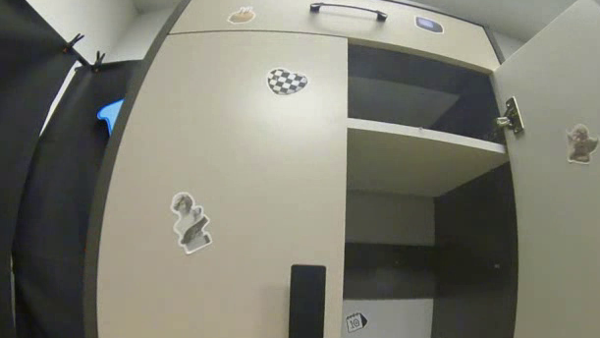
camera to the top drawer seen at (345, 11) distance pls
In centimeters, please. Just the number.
40.8

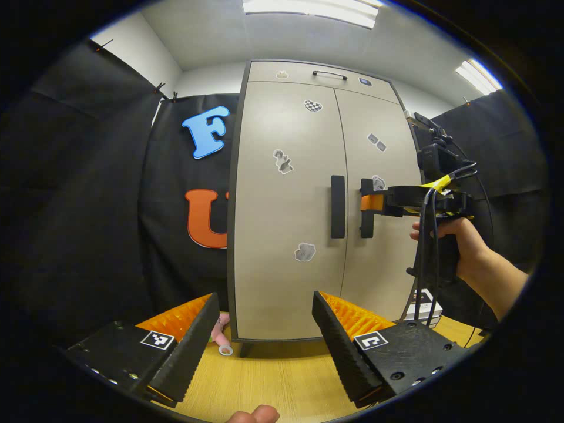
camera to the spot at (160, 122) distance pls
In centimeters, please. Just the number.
76.1

